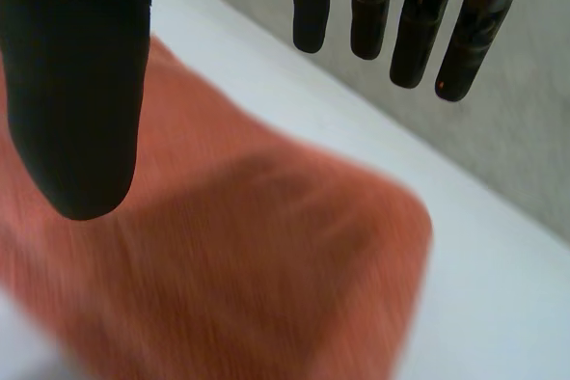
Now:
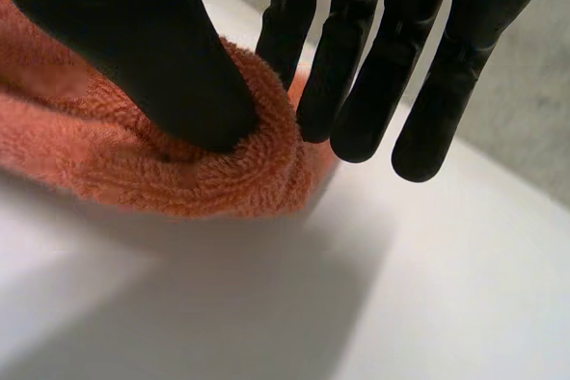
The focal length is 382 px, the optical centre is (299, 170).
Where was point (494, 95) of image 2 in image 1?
[543, 154]
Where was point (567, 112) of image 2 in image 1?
out of view
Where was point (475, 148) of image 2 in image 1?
[520, 204]
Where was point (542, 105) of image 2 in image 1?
out of view
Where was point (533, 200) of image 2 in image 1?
out of view
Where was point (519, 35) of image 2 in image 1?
out of view
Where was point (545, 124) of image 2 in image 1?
out of view
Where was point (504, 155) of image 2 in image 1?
[551, 214]
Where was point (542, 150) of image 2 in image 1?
out of view
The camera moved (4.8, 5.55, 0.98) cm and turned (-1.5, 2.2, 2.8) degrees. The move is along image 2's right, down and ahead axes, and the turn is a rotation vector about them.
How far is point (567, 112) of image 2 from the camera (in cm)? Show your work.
In image 1: out of view, so can't triangulate
Depth by eye ≈ 51.9 cm
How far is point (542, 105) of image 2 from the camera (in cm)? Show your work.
In image 1: out of view, so can't triangulate
Depth by eye ≈ 52.9 cm
